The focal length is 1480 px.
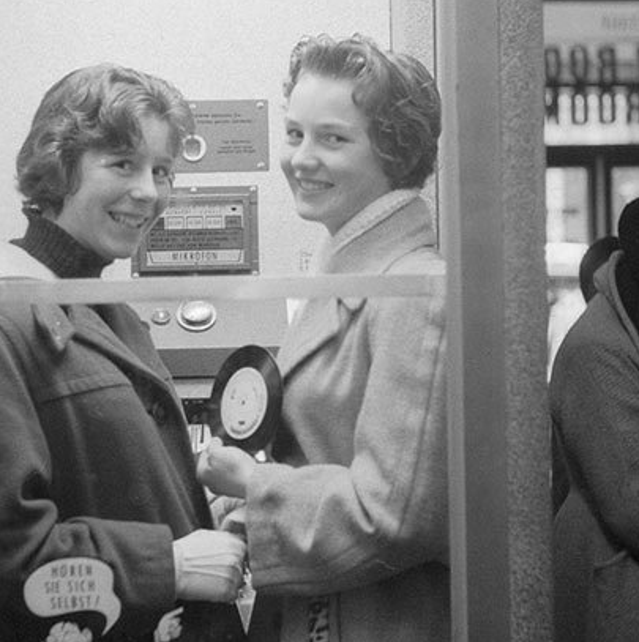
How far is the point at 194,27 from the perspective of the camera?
214cm

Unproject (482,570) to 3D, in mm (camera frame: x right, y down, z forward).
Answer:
(234, 359, 2180)

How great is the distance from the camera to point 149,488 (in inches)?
84.5

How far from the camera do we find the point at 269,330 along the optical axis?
216cm

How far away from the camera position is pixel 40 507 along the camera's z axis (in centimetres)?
212

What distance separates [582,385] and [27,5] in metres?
1.37

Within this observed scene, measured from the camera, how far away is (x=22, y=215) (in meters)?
2.12

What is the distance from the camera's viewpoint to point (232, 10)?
214 cm

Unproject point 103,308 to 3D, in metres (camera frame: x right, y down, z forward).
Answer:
(-0.32, -0.02, 2.14)

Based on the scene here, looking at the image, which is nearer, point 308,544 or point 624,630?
point 308,544

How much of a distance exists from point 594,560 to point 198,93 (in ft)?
4.32

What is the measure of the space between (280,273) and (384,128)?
0.86 feet

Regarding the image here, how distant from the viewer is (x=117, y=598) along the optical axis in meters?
2.15

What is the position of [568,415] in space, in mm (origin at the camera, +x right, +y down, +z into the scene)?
(486, 183, 2942)

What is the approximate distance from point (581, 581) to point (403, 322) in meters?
0.99

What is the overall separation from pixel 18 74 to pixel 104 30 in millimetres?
142

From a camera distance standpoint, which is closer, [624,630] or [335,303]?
[335,303]

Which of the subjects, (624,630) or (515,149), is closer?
(515,149)

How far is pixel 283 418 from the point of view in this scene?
2.17m

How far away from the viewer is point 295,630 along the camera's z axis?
2.19 m

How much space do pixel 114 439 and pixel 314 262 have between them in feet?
1.28
